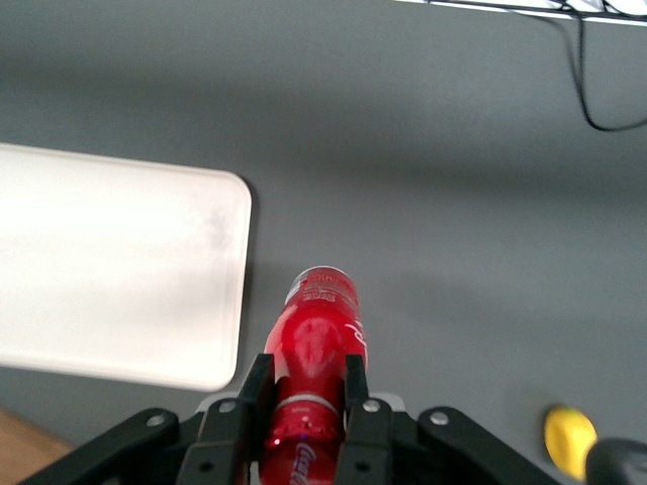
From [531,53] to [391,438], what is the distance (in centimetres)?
48.0

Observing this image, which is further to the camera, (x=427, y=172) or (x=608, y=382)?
(x=608, y=382)

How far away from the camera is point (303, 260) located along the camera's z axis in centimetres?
46.8

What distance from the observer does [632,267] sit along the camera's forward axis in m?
0.470

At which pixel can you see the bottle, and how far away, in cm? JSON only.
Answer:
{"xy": [315, 343], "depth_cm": 16.4}

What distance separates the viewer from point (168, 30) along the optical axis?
1.419 ft

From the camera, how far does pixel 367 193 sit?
1.500 ft

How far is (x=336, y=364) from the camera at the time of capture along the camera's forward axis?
0.155m

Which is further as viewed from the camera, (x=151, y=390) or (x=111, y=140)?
(x=151, y=390)

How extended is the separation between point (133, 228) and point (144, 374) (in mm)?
185

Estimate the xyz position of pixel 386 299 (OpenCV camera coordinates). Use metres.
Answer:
(0.071, 0.069, 0.475)

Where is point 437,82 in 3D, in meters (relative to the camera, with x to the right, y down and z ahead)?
(0.124, -0.183, 0.440)

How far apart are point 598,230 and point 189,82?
1.679 feet

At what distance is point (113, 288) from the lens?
474 mm

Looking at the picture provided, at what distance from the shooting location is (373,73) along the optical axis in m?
0.438

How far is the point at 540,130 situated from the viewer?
0.447 metres

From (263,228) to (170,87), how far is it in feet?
0.631

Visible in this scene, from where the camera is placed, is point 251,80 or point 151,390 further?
point 151,390
